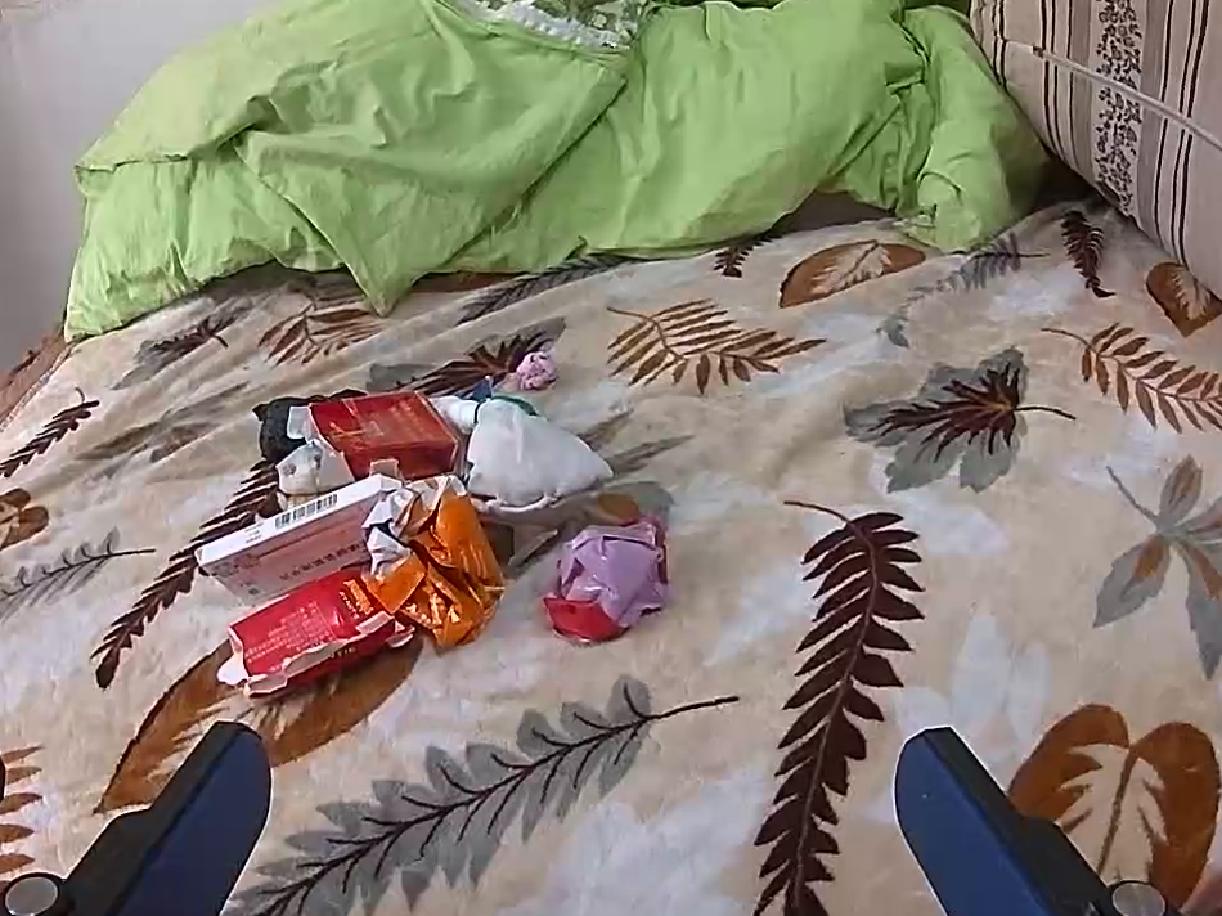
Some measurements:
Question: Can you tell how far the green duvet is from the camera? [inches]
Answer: 27.5

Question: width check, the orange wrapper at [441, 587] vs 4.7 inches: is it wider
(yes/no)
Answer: no

